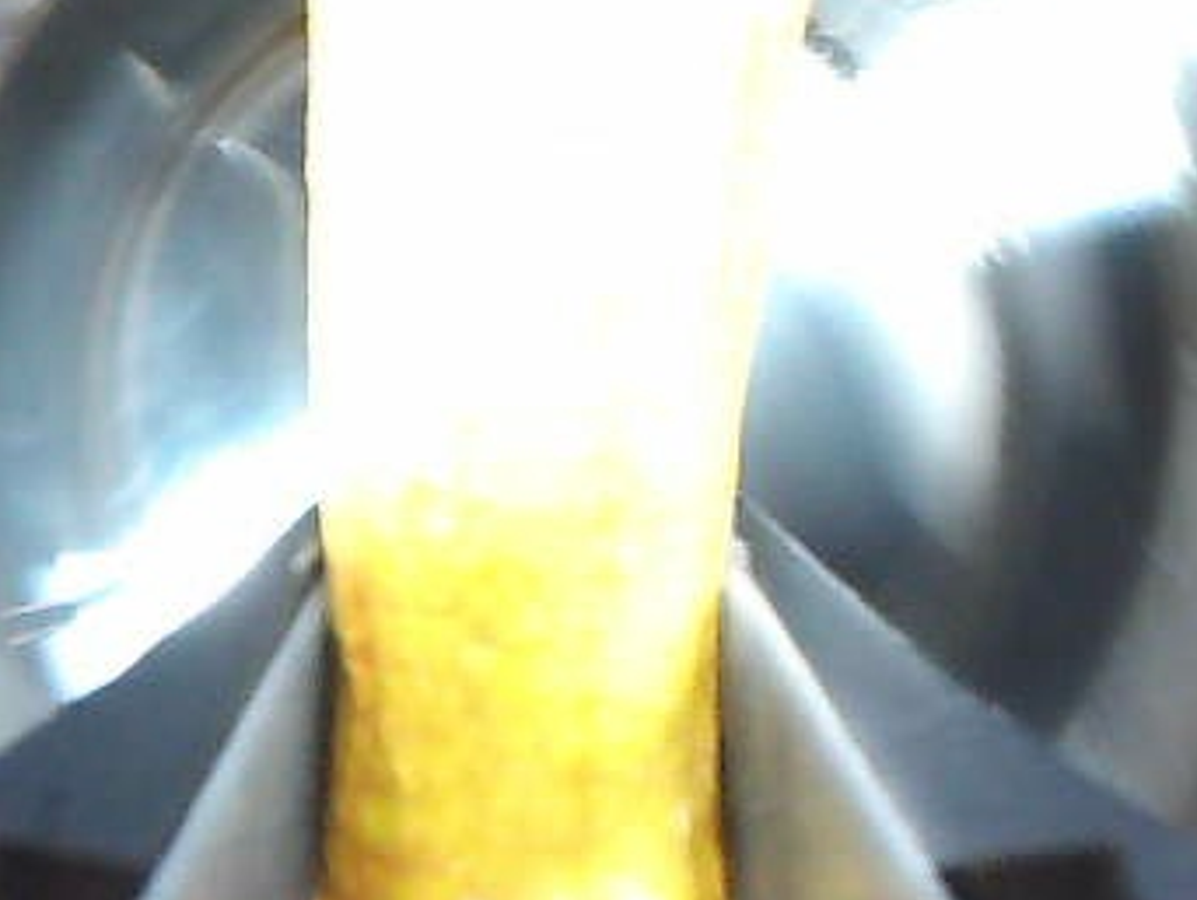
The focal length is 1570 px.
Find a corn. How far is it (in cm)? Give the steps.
Location: (551, 306)
Edges: (313, 361), (747, 364)
Size in the image = sqrt((747 - 313)^2 + (364 - 361)^2) = 434 px
True size ≈ 3.1 cm
Distance = focal length * true size / size in the image = 1570 * 3.1 / 434 = 11.2 cm
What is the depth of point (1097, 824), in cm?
8.3
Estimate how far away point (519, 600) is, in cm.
10.6
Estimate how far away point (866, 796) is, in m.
0.089
